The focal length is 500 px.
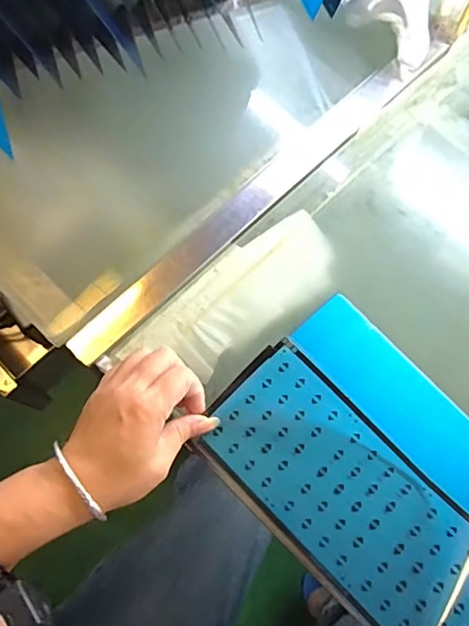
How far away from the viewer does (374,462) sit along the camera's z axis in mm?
377

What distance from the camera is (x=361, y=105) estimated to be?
0.505 m

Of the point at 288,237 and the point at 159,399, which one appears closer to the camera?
the point at 159,399

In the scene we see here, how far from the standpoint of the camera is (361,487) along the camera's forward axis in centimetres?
37.3

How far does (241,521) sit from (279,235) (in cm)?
30.8

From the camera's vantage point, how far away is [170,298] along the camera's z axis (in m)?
0.436

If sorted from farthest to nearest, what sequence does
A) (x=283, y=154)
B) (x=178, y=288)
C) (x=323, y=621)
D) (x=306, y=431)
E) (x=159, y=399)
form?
(x=323, y=621) → (x=283, y=154) → (x=178, y=288) → (x=306, y=431) → (x=159, y=399)

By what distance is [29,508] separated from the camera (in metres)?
0.307

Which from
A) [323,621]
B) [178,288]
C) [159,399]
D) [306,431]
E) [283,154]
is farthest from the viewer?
[323,621]

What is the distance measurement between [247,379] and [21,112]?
12.56 inches

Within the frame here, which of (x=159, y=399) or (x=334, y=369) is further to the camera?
(x=334, y=369)

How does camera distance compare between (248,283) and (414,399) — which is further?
(248,283)

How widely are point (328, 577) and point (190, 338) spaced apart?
21.7 centimetres

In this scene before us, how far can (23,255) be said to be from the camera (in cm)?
46.6

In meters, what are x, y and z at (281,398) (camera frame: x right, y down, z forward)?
(0.037, 0.068, 0.387)

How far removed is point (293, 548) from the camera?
1.189ft

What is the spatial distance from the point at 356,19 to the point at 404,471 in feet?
1.453

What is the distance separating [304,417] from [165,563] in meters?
0.227

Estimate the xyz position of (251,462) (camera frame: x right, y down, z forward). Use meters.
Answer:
(0.014, 0.118, 0.382)

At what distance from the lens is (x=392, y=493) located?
1.216 feet

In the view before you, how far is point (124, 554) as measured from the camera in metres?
0.500

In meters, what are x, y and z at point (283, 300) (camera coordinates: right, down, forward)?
(0.043, -0.010, 0.438)

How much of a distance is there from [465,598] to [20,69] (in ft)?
1.908
